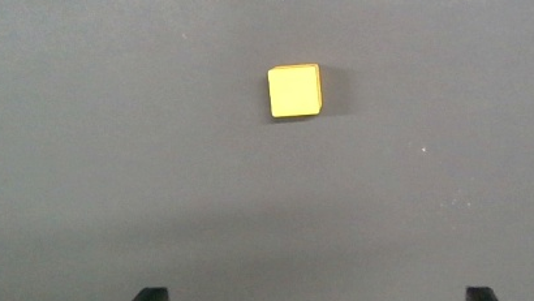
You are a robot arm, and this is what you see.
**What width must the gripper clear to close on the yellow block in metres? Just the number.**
0.053

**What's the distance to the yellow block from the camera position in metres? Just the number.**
0.539

